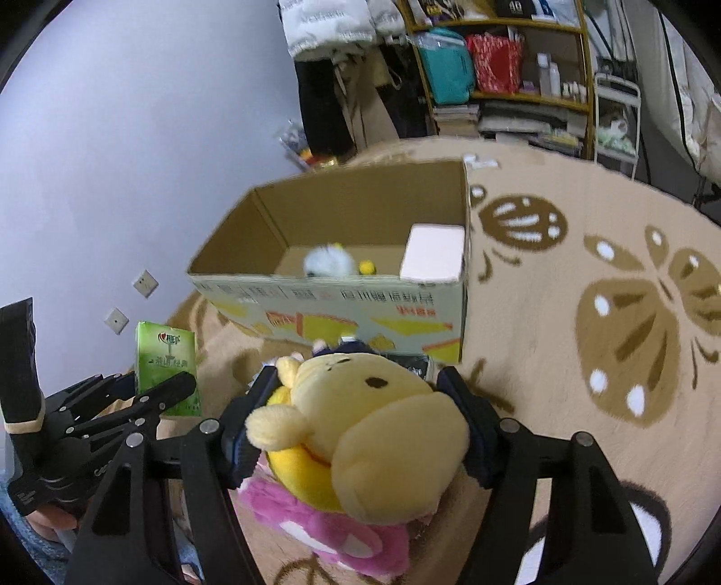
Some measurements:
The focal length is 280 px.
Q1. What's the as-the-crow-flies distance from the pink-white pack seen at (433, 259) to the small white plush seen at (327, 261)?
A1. About 11 centimeters apart.

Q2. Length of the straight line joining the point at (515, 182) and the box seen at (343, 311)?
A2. I'd say 34 centimeters.

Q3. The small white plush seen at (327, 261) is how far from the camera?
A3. Roughly 28 centimeters.

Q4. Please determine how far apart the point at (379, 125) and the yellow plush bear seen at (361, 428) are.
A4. roughly 123 centimeters

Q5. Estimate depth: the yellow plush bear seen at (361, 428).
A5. 6 centimeters from the camera.

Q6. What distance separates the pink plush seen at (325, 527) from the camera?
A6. Around 12 centimeters.

